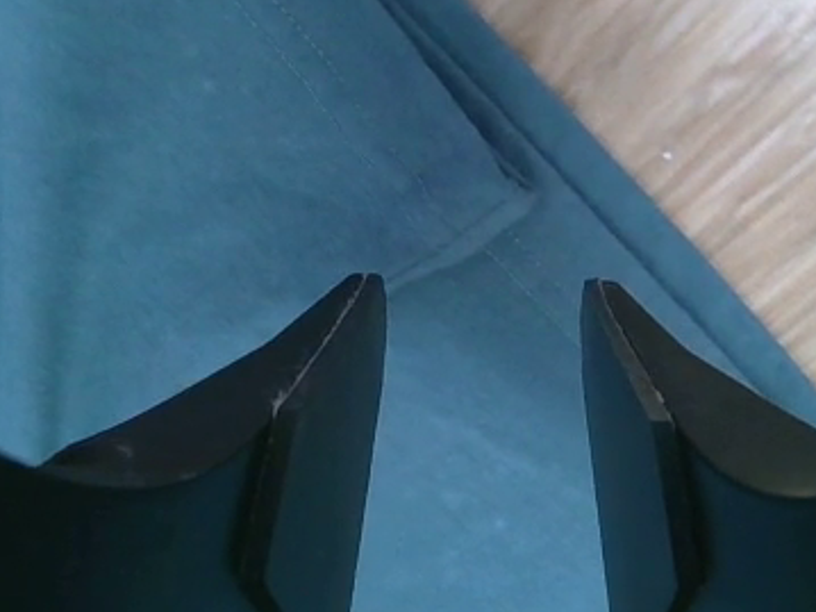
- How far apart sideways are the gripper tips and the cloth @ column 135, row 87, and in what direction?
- Left by 2.7 in.
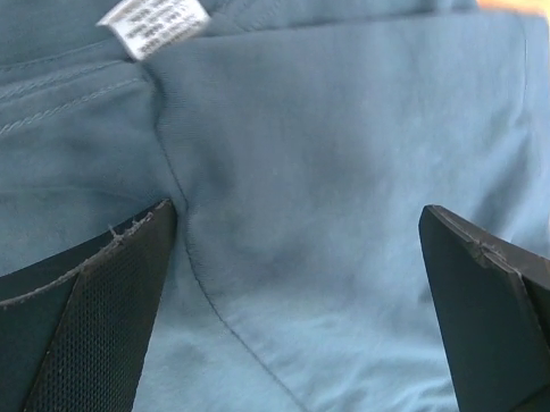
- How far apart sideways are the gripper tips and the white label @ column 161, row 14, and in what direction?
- Left by 1.7 in.
